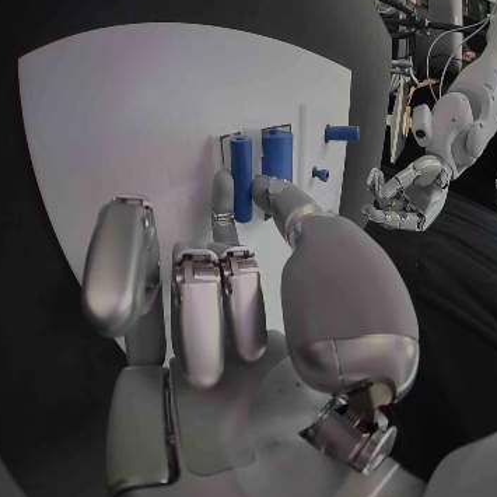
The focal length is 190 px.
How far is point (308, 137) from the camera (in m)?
0.21
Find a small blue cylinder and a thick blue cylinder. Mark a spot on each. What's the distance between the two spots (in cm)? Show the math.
Small blue cylinder: at (241, 146), depth ≈ 12.1 cm
Thick blue cylinder: at (277, 146), depth ≈ 14.2 cm
Gap in the image plane ≈ 2.7 cm
Depth gap = 14.2 − 12.1 = 2.1 cm
Total distance = √(gap in the image plane² + depth gap²) = √(2.7² + 2.1²) = 3.4 cm
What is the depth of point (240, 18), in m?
0.12
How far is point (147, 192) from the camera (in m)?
0.11
